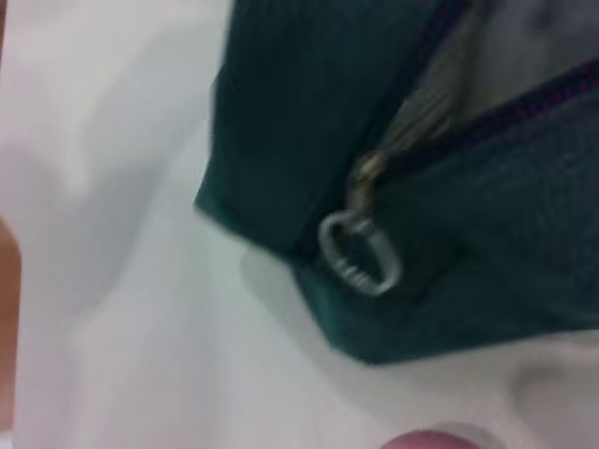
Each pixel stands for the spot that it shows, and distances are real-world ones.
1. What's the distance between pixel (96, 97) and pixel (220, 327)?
179 mm.
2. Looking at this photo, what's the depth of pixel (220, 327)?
305 mm.
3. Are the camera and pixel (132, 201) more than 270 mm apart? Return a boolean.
True
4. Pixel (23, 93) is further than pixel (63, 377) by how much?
79 mm.
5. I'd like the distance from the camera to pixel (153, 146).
355 mm.
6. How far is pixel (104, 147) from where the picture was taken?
357 mm.
